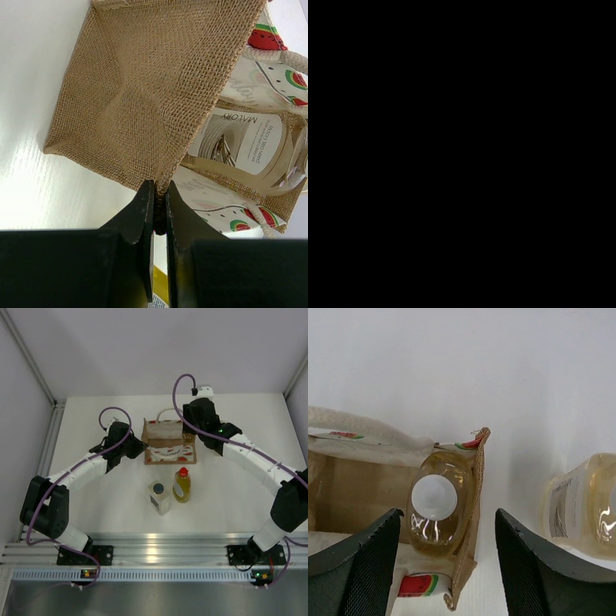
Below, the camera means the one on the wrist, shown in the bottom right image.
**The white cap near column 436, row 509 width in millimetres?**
31 mm

